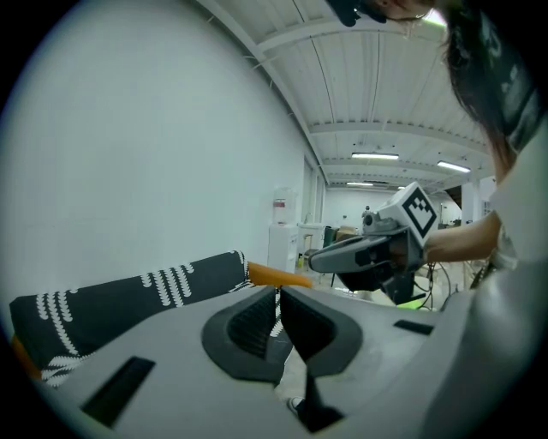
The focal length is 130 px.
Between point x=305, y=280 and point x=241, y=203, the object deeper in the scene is point x=241, y=203.
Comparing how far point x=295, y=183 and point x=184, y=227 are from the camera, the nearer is point x=184, y=227.
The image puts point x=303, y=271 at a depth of 217.4cm.
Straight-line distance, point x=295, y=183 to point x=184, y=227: 204.7cm.
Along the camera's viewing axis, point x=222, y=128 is 87.3cm out.
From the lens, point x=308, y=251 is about 200.1cm away.
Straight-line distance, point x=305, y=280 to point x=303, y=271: 139.6cm.
